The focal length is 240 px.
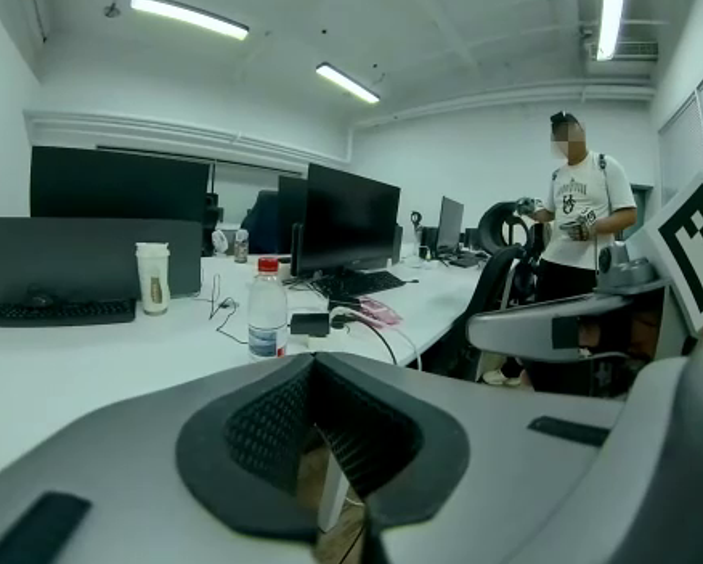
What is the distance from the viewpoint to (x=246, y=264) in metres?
1.168

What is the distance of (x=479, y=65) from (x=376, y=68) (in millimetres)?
1508

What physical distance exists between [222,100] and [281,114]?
977 millimetres

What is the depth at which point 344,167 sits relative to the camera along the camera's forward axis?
425.6cm

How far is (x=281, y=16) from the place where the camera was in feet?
5.291

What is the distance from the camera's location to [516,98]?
2.434 metres

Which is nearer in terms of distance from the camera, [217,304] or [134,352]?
[134,352]

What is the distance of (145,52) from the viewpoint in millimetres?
1395

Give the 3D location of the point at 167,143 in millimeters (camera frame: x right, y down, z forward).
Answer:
(-2248, -1663, 2133)

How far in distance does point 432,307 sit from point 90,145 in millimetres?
3616

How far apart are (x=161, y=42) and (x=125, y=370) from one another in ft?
11.821

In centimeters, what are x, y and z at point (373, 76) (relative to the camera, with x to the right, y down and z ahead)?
(46.1, -310.3, 294.0)

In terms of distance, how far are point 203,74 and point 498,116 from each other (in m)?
4.126

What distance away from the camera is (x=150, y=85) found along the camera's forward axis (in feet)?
5.416

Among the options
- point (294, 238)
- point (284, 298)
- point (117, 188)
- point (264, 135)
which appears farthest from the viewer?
point (264, 135)

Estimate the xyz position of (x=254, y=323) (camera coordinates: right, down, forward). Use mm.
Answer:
(-142, 66, 344)

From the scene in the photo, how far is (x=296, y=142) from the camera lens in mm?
3429

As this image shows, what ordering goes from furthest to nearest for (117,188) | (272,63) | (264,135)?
(264,135)
(272,63)
(117,188)

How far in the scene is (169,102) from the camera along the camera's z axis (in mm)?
1907

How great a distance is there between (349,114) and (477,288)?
462.6cm

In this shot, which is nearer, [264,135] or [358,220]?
[358,220]

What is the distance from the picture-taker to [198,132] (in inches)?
88.64

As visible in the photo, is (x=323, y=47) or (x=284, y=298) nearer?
(x=284, y=298)
